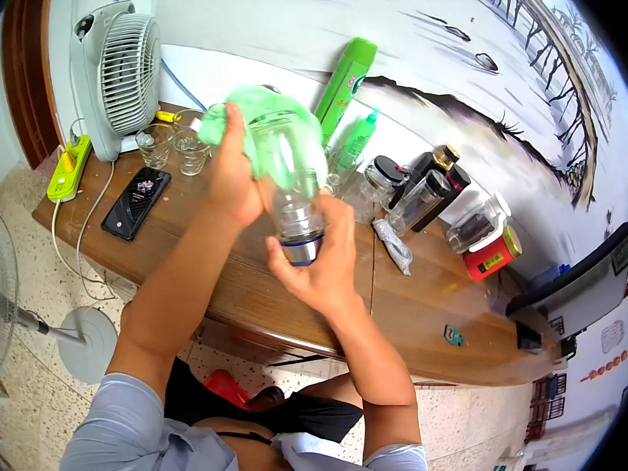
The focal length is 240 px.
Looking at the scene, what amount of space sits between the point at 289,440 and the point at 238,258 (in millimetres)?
425

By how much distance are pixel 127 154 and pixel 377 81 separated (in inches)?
23.34

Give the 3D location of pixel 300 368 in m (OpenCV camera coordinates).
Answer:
(-0.056, 0.679, 1.101)

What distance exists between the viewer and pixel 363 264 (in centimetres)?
50.3

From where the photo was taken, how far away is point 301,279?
285 mm

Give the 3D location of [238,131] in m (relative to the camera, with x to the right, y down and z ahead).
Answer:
(-0.079, -0.113, 0.234)

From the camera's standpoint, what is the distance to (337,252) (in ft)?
0.87

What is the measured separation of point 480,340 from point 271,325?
0.61 m

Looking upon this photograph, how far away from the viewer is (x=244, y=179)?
10.15 inches

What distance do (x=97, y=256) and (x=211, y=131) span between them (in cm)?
28.8

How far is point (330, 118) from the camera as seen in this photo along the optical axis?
0.51m

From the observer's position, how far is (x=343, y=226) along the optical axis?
0.26 metres

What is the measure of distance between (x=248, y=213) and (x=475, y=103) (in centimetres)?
58.6

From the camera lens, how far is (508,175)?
579mm

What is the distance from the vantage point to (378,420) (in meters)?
0.29

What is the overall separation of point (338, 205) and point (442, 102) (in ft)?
1.47

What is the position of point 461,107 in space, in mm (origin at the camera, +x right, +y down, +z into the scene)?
(373, -314, 453)

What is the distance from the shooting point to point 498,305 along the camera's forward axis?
0.68 m
